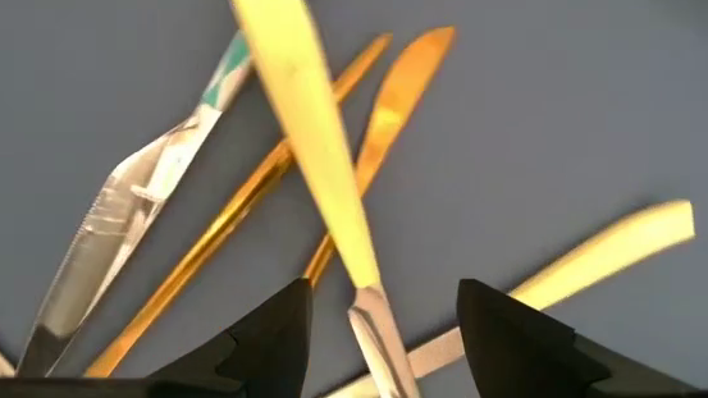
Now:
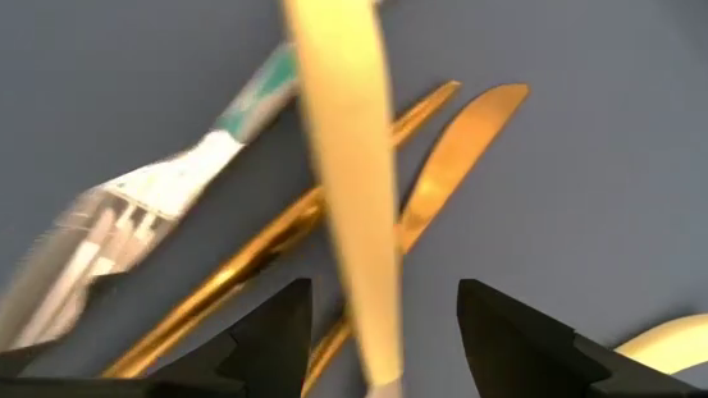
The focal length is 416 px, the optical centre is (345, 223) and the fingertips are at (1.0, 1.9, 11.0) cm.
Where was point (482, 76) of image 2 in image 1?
[411, 21]
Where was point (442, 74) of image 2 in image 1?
[374, 28]
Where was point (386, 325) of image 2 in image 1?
[360, 249]
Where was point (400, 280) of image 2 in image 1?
[364, 212]
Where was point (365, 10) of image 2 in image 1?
[297, 3]
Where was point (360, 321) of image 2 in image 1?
[338, 246]
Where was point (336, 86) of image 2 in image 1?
[281, 68]
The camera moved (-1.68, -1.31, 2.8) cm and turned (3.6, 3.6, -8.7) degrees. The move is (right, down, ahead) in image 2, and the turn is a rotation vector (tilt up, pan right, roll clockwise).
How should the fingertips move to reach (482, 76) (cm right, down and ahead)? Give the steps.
Same point in image 1: (411, 21)
Lens distortion: small
Without the rotation = (411, 21) rotated by (-3.6, -3.6, 8.7) degrees = (410, 64)
Disparity in x = 410 - 482 = -72 px
Pixels from centre = 410 - 345 = 65 px
Depth = (focal length * move right - pixels from centre * move ahead) / disparity = (416 * (-1.68) - 65 * 2.8) / (-72) = (-698.88 - 182) / (-72) = -880.88 / (-72) = 12.2 cm
Right of the camera = (x - centre x) * depth / focal length = (482 - 345) * 12.2 / 416 = 4.0 cm
Down from the camera = (y - centre y) * depth / focal length = (76 - 223) * 12.2 / 416 = -4.3 cm
Offset = (right, down, depth) - fingertips = (4.0, -4.3, 12.2) - (1.0, 1.9, 11.0) = (3.0, -6.2, 1.2) cm
Between the fingers? no
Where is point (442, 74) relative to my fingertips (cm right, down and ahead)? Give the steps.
Same point in image 1: (374, 28)
Lens distortion: small
Without the rotation = (374, 28) rotated by (-3.6, -3.6, 8.7) degrees = (374, 64)
Disparity in x = 374 - 442 = -68 px
Pixels from centre = 374 - 345 = 29 px
Depth = (focal length * move right - pixels from centre * move ahead) / disparity = (416 * (-1.68) - 29 * 2.8) / (-68) = (-698.88 - 81.2) / (-68) = -780.08 / (-68) = 11.5 cm
Right of the camera = (x - centre x) * depth / focal length = (442 - 345) * 11.5 / 416 = 2.7 cm
Down from the camera = (y - centre y) * depth / focal length = (74 - 223) * 11.5 / 416 = -4.1 cm
Offset = (right, down, depth) - fingertips = (2.7, -4.1, 11.5) - (1.0, 1.9, 11.0) = (1.7, -6.0, 0.5) cm
Between the fingers? no
